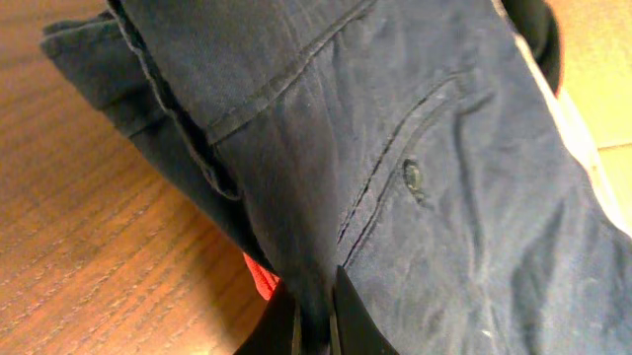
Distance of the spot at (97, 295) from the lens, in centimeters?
13 cm.
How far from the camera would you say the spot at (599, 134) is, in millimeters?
311 mm.
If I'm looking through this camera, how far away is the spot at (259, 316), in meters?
0.16 m.
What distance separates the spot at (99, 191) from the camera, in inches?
5 in.
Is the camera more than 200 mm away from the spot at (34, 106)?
Nope.
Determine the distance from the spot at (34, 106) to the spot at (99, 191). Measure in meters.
0.04 m.
